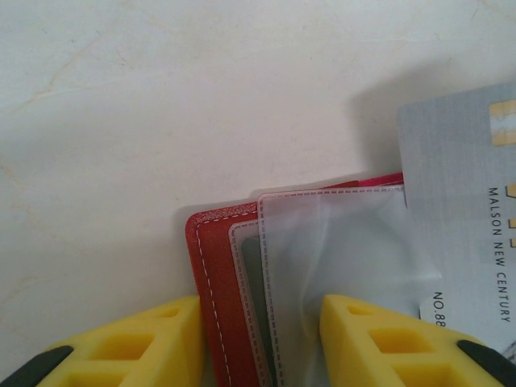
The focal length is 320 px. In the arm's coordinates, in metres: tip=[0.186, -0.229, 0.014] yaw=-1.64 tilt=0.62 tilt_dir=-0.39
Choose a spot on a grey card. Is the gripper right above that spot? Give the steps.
Grey card: pixel (459, 202)
Spot straight below the gripper: (263, 311)
Error right in the image ≈ 0.053 m
Error up in the image ≈ 0.030 m
Image right, in the arm's axes = (cos(yaw), sin(yaw)) = (cos(-1.64), sin(-1.64)) = (-0.069, -0.998)
Image up, in the arm's axes = (-sin(yaw), cos(yaw)) = (0.998, -0.069)
Move = error right × image right + error up × image up = 0.053 × (-0.069, -0.998) + 0.030 × (0.998, -0.069) = (0.026, -0.055) m
Goal = tip + move = (0.186, -0.229) + (0.026, -0.055) = (0.212, -0.284) m
Distance to move = √(0.026² + (-0.055)²) = 0.061 m
Lined up (within 0.02 m)? 0.061 ≥ 0.02, so no
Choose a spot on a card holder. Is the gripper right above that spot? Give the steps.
Card holder: pixel (219, 291)
Spot straight below the gripper: (263, 311)
Error right in the image ≈ -0.013 m
Error up in the image ≈ 0.006 m
Image right, in the arm's axes = (cos(yaw), sin(yaw)) = (cos(-1.64), sin(-1.64)) = (-0.069, -0.998)
Image up, in the arm's axes = (-sin(yaw), cos(yaw)) = (0.998, -0.069)
Move = error right × image right + error up × image up = -0.013 × (-0.069, -0.998) + 0.006 × (0.998, -0.069) = (0.007, 0.013) m
Goal = tip + move = (0.186, -0.229) + (0.007, 0.013) = (0.193, -0.216) m
Distance to move = √(0.007² + 0.013²) = 0.015 m
Lined up (within 0.02 m)? 0.015 < 0.02, so yes
